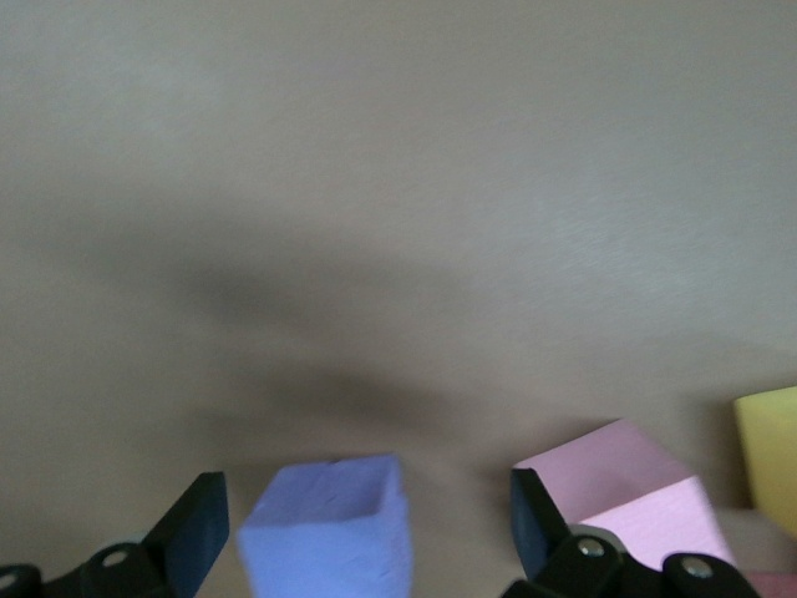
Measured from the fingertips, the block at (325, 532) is 1.5 inches away.
